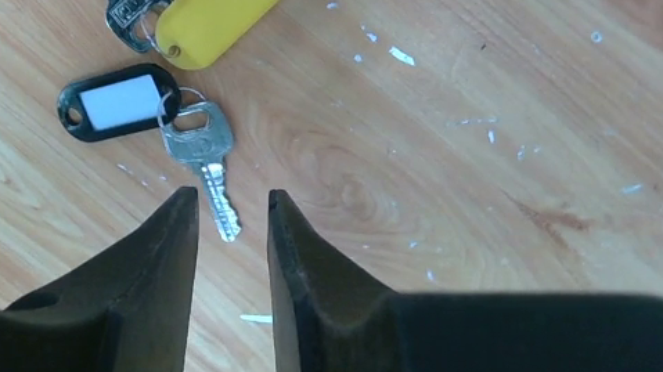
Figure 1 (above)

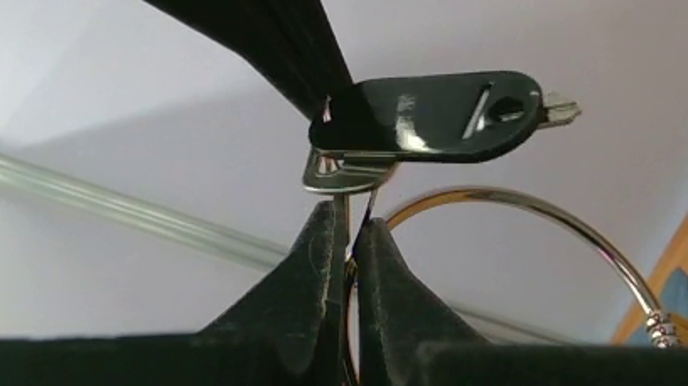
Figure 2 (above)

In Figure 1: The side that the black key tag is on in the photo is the left.
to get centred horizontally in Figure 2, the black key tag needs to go left.
